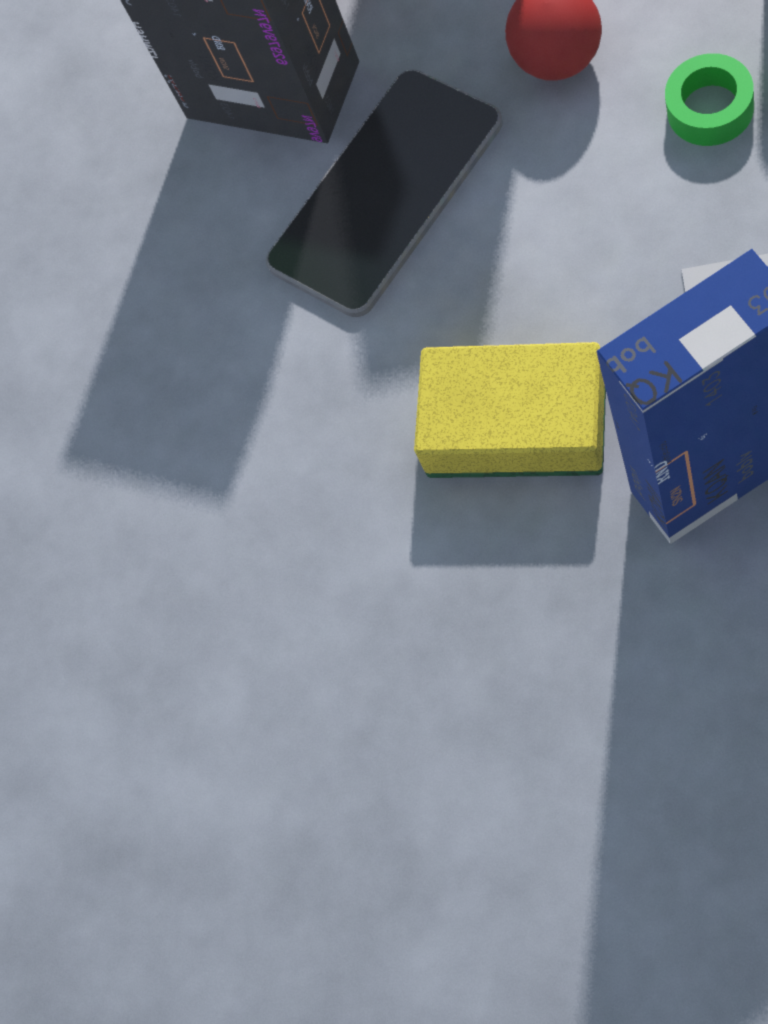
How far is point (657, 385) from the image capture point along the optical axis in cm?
80.9

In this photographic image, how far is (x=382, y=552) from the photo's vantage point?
0.998 meters

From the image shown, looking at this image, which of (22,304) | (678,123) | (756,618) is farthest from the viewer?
(22,304)

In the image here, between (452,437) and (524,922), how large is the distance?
0.257 meters

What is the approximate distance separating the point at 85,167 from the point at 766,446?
0.475 meters

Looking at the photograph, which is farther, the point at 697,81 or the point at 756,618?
the point at 697,81

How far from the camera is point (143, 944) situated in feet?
3.106

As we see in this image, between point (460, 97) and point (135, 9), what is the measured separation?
0.199 m

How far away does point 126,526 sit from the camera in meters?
1.039

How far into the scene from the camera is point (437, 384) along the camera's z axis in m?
0.988

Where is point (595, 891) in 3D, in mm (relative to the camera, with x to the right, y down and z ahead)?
(106, 190, 906)

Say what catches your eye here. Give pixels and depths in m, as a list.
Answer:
- ball (553, 36): 1.038 m
- box (694, 397): 0.826 m

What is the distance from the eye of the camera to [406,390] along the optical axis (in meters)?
1.032

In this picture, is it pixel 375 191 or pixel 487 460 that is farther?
pixel 375 191

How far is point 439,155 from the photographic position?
1.075 meters

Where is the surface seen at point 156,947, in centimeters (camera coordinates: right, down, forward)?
(-11.9, 22.7, 94.5)

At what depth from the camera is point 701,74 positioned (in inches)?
41.35

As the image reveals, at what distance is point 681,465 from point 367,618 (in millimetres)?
202
